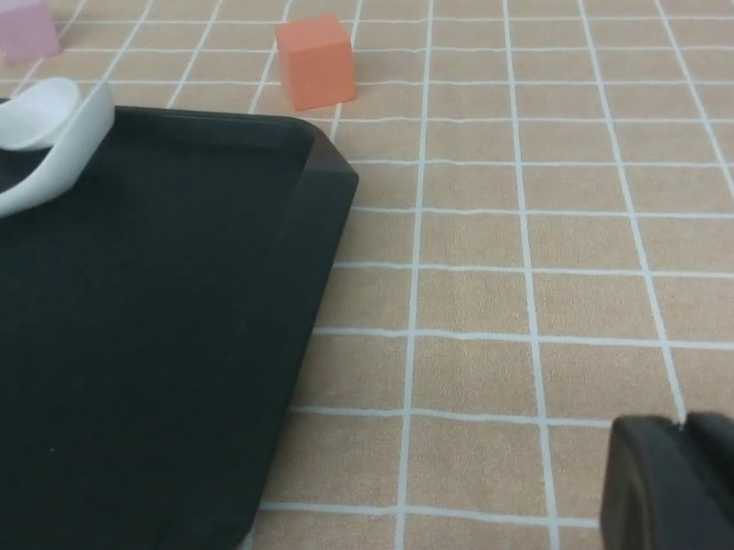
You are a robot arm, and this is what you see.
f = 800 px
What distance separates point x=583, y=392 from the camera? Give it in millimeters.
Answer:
296
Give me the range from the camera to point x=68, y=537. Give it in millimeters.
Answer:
261
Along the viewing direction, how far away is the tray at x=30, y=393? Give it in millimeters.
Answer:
306
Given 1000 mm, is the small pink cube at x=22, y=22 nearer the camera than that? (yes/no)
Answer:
yes
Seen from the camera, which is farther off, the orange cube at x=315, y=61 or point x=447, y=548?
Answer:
orange cube at x=315, y=61
